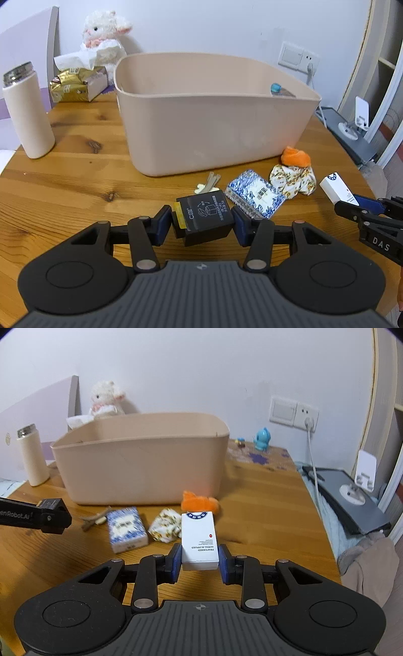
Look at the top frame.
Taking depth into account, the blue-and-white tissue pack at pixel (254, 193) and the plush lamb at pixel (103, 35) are 0.500 metres apart.
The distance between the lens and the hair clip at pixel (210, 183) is 0.227 metres.
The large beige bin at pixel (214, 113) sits 0.175 metres from the camera.
